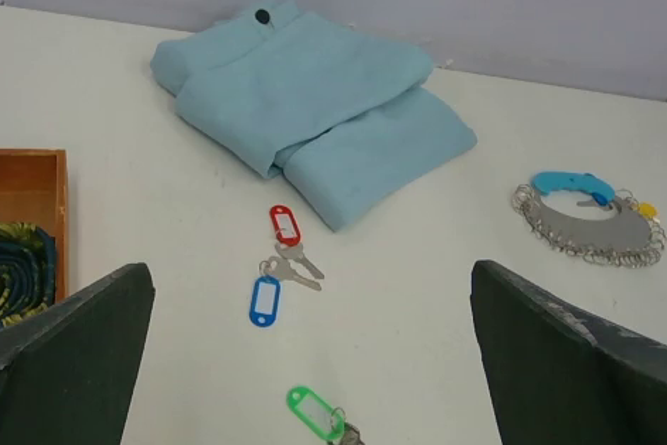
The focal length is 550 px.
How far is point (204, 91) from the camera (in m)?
0.558
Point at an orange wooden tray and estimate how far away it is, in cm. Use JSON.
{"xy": [4, 184], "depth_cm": 45.5}
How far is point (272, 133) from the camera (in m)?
0.529
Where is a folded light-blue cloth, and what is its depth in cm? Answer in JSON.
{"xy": [312, 102], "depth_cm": 57.6}
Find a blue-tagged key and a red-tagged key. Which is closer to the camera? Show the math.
Blue-tagged key: at (266, 298), depth ≈ 46.4 cm
Red-tagged key: at (283, 224), depth ≈ 52.0 cm
Comparison: 46.4 < 52.0
Closer to the camera: blue-tagged key
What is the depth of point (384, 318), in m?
0.484
